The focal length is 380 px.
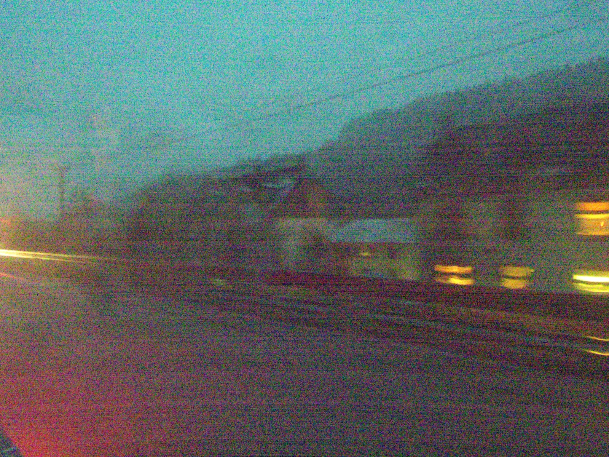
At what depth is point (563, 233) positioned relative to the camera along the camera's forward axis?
765 inches

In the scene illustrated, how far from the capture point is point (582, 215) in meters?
19.0

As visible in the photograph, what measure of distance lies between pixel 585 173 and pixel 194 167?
28.9 meters

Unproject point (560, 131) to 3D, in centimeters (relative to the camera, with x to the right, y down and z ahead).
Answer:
(1371, -507, 2136)

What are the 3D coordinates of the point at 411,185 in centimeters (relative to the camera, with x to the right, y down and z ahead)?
(656, -261, 2400)

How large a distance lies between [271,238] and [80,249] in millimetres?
26961

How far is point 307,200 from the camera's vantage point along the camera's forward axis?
117 ft

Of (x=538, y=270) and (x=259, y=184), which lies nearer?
(x=538, y=270)

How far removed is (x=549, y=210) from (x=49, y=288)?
2184 centimetres

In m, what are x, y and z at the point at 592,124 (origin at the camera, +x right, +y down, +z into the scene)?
(13.41, -4.71, 18.66)

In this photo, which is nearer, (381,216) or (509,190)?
(381,216)

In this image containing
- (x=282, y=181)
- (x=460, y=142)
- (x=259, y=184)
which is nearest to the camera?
(x=460, y=142)

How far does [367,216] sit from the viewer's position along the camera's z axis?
63.5 feet

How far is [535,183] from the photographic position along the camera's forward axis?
20.2 m

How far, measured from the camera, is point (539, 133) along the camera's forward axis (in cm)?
2211

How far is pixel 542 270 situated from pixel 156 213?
28736mm

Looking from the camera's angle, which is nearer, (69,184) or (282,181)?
(69,184)

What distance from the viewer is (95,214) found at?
41.5 m

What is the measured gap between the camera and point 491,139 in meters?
23.8

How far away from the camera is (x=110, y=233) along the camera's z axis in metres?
37.3

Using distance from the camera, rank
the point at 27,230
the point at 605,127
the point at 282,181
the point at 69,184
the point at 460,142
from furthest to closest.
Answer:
the point at 27,230, the point at 282,181, the point at 69,184, the point at 460,142, the point at 605,127

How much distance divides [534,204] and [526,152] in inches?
118

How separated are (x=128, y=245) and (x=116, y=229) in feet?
13.5
